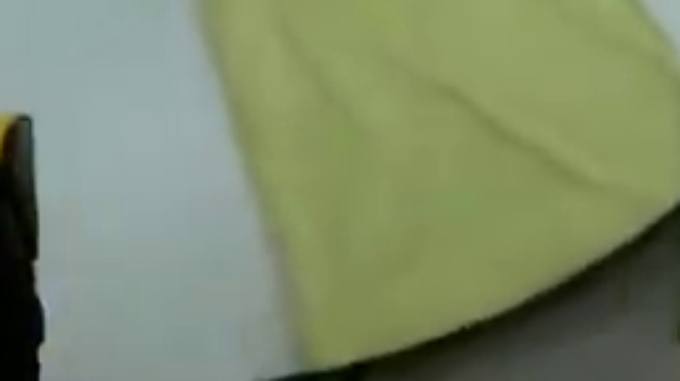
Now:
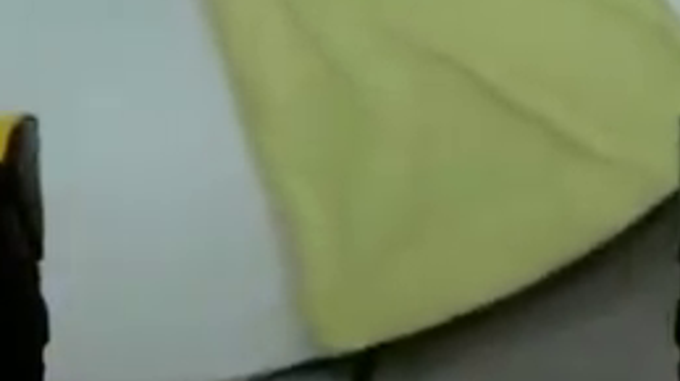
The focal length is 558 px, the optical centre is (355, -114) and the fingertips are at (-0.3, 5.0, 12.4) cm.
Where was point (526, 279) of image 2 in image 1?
[522, 296]
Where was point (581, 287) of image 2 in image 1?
[577, 306]
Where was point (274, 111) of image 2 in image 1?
[270, 134]
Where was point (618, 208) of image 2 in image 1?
[613, 229]
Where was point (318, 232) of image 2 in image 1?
[312, 250]
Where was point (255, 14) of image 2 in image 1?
[253, 37]
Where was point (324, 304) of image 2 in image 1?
[316, 319]
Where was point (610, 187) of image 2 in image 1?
[605, 211]
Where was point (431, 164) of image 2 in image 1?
[427, 187]
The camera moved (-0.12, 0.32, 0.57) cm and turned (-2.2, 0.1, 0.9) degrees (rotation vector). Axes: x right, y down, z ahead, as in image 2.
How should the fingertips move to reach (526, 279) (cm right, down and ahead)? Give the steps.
Same point in image 1: (522, 296)
Lens distortion: too large to triangulate
Estimated depth ~ 20.6 cm
Right of the camera ~ 8.1 cm
Down from the camera ~ 18.6 cm
From the fingertips = (right, down, depth) - fingertips = (8.1, 18.6, 20.6) - (-0.3, 5.0, 12.4) = (8.4, 13.6, 8.2) cm
Between the fingers? no
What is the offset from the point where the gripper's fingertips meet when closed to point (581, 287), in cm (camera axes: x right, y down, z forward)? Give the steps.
Same point in image 1: (577, 306)
Lens distortion: too large to triangulate
Estimated depth ~ 21.7 cm
Right of the camera ~ 11.8 cm
Down from the camera ~ 20.9 cm
From the fingertips = (right, down, depth) - fingertips = (11.8, 20.9, 21.7) - (-0.3, 5.0, 12.4) = (12.1, 15.9, 9.3) cm
Between the fingers? no
